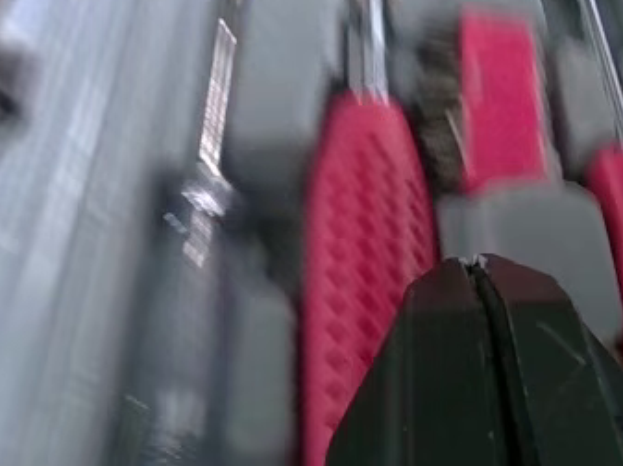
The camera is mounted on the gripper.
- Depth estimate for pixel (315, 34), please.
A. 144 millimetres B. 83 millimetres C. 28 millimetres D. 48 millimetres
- A
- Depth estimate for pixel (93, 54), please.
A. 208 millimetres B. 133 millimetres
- B
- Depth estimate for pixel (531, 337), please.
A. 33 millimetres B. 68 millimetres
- B
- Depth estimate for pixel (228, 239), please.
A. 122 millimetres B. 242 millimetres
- A
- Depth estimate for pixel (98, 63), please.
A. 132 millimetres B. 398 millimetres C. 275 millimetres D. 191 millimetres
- A
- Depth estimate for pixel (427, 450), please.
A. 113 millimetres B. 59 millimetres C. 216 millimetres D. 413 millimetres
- B
